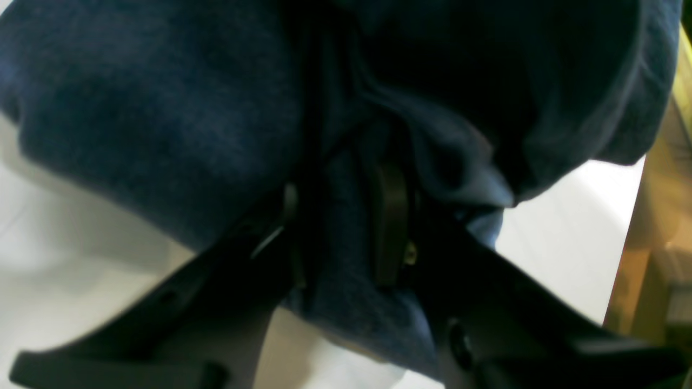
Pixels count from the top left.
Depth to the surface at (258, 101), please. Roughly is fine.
About 11 centimetres.
